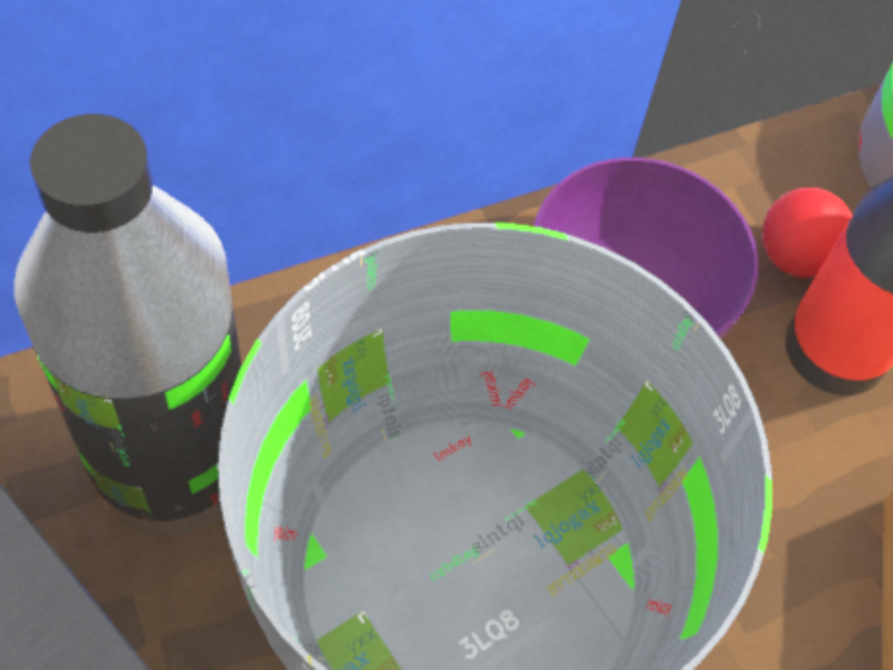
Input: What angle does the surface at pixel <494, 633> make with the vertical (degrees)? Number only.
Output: 90
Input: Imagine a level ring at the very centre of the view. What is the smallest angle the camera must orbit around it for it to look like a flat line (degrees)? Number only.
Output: 61
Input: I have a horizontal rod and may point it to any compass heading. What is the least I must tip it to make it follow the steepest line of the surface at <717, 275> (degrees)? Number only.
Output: 54
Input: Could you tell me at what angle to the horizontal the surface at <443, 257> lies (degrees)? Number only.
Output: 89
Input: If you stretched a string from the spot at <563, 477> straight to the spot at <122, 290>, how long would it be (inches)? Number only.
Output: 8
